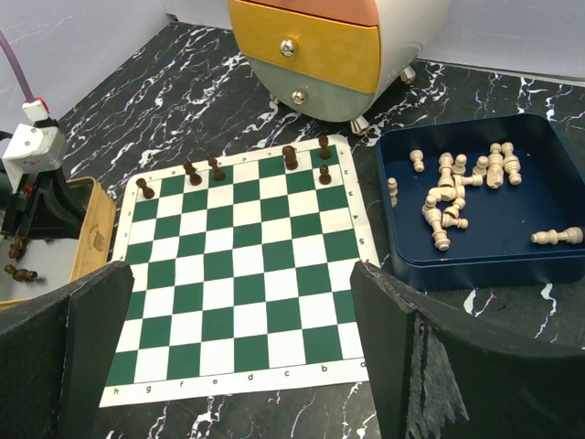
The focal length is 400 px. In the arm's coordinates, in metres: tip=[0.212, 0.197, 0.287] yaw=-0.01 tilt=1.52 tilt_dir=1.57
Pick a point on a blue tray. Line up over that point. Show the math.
Blue tray: pixel (494, 258)
Spot straight below the gripper: (321, 418)
Offset right in the image ≈ 0.174 m
Offset up in the image ≈ 0.111 m
Image right, in the arm's axes = (cos(yaw), sin(yaw)) = (cos(-0.01), sin(-0.01)) = (1.000, -0.010)
Image up, in the arm's axes = (-sin(yaw), cos(yaw)) = (0.010, 1.000)
Move = offset right · image right + offset up · image up = 0.174 · (1.000, -0.010) + 0.111 · (0.010, 1.000) = (0.175, 0.109) m
New position = tip + move = (0.212, 0.197) + (0.175, 0.109) = (0.387, 0.306) m
Length of the move = √(0.175² + 0.109²) = 0.206 m
Lined up to begin with (within 0.02 m)? 0.206 ≥ 0.02, so no
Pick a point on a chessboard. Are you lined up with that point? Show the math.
Chessboard: pixel (243, 233)
Spot straight below the gripper: (321, 418)
Offset right in the image ≈ -0.074 m
Offset up in the image ≈ 0.217 m
Image right, in the arm's axes = (cos(yaw), sin(yaw)) = (cos(-0.01), sin(-0.01)) = (1.000, -0.010)
Image up, in the arm's axes = (-sin(yaw), cos(yaw)) = (0.010, 1.000)
Move = offset right · image right + offset up · image up = -0.074 · (1.000, -0.010) + 0.217 · (0.010, 1.000) = (-0.072, 0.218) m
New position = tip + move = (0.212, 0.197) + (-0.072, 0.218) = (0.140, 0.415) m
Length of the move = √((-0.072)² + 0.218²) = 0.230 m
Lined up (within 0.02 m)? 0.230 ≥ 0.02, so no
